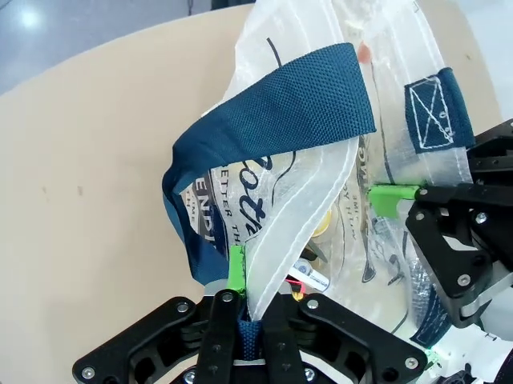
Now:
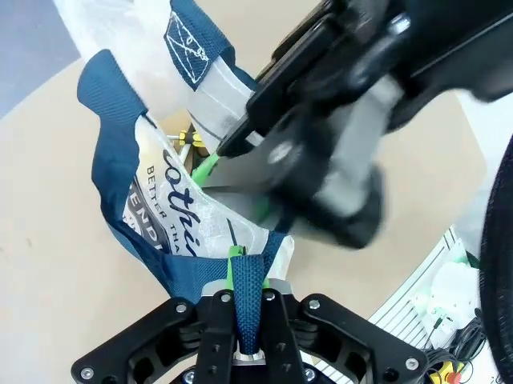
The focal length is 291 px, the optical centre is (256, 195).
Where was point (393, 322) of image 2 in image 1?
hidden
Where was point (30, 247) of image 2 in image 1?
[79, 195]
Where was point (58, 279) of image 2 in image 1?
[100, 235]
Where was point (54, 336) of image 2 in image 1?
[78, 290]
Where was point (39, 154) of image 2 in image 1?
[115, 101]
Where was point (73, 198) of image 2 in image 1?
[142, 157]
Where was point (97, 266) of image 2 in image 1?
[148, 232]
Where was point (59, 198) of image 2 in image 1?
[126, 154]
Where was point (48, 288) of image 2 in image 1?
[86, 241]
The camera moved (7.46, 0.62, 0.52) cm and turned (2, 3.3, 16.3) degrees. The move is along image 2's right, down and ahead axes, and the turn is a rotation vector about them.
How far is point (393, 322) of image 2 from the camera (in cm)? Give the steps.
In image 1: hidden, so can't triangulate
Estimated depth ≈ 62.0 cm
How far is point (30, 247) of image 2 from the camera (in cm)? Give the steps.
In image 1: (79, 195)
Lens distortion: too large to triangulate
Estimated depth ≈ 31.8 cm
